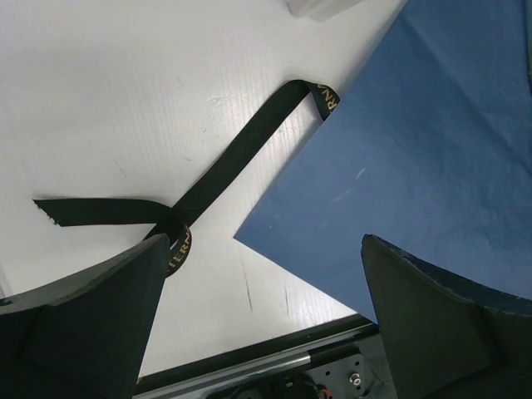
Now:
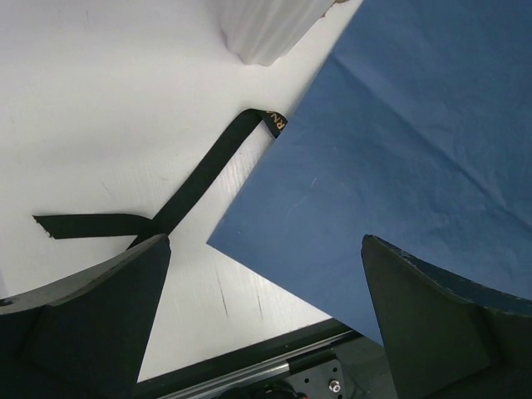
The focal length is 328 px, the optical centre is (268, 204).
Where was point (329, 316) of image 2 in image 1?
[355, 312]
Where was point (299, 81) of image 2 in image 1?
[358, 45]
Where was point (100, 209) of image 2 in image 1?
[113, 193]
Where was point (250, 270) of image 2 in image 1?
[280, 264]
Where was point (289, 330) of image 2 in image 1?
[314, 324]
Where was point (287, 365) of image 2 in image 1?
[308, 357]
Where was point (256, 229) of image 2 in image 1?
[290, 220]
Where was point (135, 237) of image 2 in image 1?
[153, 226]
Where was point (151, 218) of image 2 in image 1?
[171, 206]
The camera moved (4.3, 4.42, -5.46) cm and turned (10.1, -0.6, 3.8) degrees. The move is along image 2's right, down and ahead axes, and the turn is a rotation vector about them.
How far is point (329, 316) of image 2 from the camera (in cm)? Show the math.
In image 1: (355, 312)
Lens distortion: small
Corrected for the turn = (355, 312) rotated by (-10.1, 0.6, -3.8) degrees = (375, 374)
Disparity in y = 374 − 316 = 58 px
Pixels from centre = 374 − 204 = 170 px
Depth = (focal length × move down − pixels from centre × move ahead) / disparity = (328 × 4.42 − 170 × (-5.46)) / 58 = (1449.76 − (-928.2)) / 58 = 2377.96 / 58 = 41.0 cm
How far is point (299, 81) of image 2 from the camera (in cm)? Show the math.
In image 1: (358, 45)
Lens distortion: small
Corrected for the turn = (358, 45) rotated by (-10.1, 0.6, -3.8) degrees = (347, 106)
Disparity in x = 347 − 299 = 48 px
Pixels from centre = 347 − 268 = 79 px
Depth = (focal length × move right − pixels from centre × move ahead) / disparity = (328 × 4.3 − 79 × (-5.46)) / 48 = (1410.4 − (-431.34)) / 48 = 1841.74 / 48 = 38.4 cm
